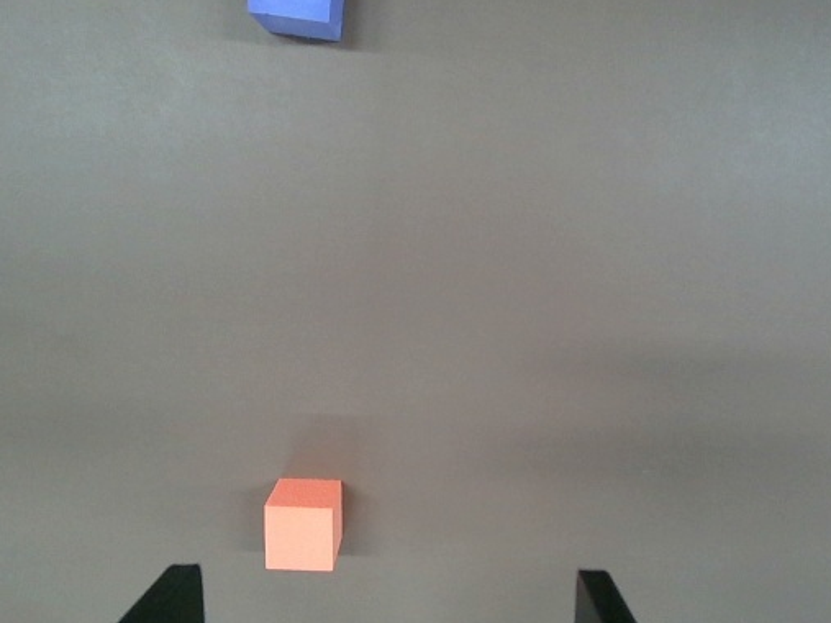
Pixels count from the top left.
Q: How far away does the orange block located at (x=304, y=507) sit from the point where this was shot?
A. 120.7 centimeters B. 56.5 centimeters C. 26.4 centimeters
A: B.
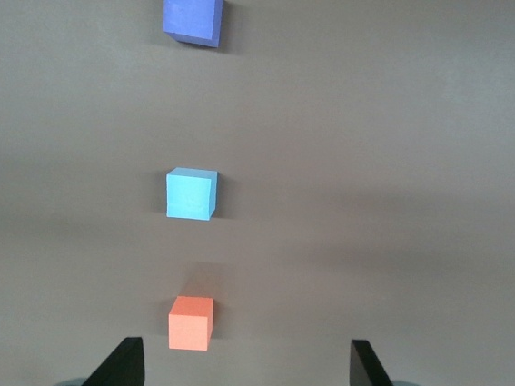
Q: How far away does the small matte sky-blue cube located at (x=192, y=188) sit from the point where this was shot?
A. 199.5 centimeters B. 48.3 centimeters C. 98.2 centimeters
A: B.
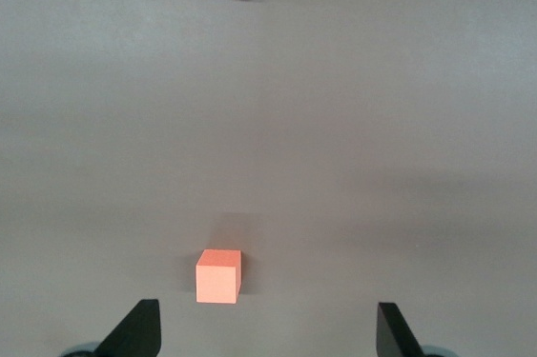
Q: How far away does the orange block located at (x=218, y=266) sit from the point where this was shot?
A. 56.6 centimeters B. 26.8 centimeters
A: A.
